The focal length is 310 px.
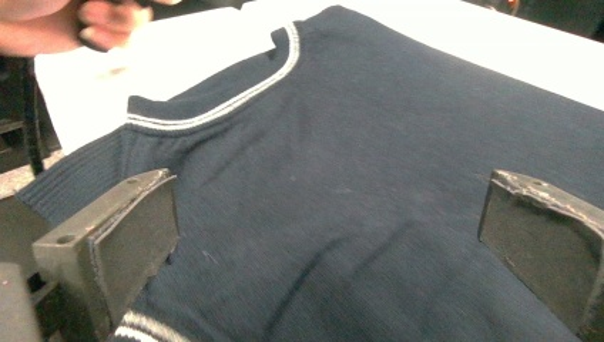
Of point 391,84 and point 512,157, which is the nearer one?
point 512,157

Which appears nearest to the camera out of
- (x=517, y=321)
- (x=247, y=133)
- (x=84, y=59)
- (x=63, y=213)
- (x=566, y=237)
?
(x=566, y=237)

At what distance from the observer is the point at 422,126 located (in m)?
0.226

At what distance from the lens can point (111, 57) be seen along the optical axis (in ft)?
1.002

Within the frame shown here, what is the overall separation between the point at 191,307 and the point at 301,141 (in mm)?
120

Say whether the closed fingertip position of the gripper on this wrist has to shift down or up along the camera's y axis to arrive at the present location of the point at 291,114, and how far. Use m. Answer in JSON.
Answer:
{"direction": "up", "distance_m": 0.048}

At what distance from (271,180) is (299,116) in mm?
67

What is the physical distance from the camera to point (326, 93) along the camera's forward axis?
0.825 feet

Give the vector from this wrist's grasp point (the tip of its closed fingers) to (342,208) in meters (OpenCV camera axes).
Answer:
(0.014, 0.014, 0.057)

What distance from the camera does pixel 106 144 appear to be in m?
0.196

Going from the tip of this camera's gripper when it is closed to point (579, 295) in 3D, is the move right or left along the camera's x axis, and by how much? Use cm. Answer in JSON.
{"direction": "right", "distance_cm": 5.0}

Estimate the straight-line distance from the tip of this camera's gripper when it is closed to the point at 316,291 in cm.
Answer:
5.2

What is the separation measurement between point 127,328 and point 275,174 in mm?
104

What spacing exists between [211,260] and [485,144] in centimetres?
19.1

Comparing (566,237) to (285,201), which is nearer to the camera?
(566,237)

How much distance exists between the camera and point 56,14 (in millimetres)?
215

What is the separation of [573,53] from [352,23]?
0.241 m

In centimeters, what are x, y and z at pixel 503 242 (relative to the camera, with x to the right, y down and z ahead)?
(5.5, 2.0, 8.3)

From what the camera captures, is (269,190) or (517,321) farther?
(269,190)

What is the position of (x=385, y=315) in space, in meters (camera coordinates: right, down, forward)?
(0.035, 0.061, 0.130)

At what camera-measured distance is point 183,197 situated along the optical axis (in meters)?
0.173

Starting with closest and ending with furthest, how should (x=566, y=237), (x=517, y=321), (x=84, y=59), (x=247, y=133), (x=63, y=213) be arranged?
(x=566, y=237), (x=517, y=321), (x=63, y=213), (x=247, y=133), (x=84, y=59)

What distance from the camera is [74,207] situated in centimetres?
17.1

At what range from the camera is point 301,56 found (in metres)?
0.287

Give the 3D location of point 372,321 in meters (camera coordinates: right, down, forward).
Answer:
(0.030, 0.063, 0.128)

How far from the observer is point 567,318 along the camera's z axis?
0.224 feet

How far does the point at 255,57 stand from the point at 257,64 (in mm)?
18
